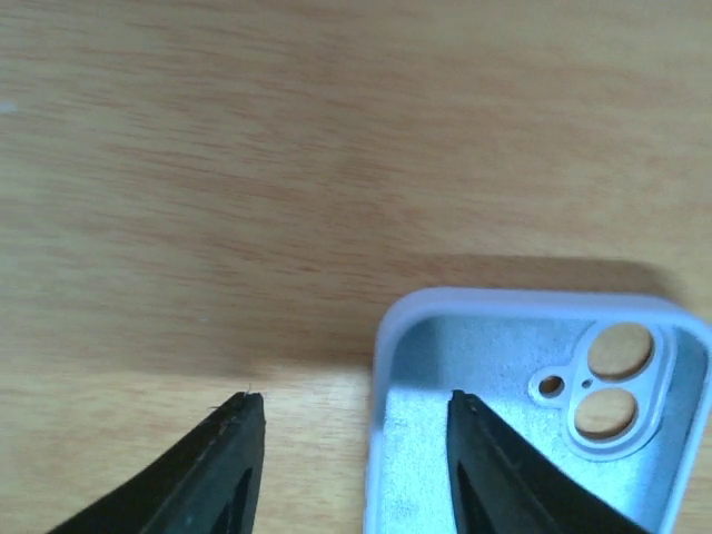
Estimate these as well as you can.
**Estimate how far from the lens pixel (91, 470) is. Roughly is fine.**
Roughly 5 in

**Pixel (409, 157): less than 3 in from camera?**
Nope

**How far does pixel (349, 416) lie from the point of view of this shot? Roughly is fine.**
Roughly 4 in

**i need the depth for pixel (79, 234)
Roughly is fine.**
Roughly 4 in

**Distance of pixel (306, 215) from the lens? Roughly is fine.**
Roughly 4 in

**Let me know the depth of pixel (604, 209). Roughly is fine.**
Roughly 4 in

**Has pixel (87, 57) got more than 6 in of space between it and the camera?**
Nope

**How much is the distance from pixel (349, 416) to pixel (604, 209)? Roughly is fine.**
Roughly 3 in

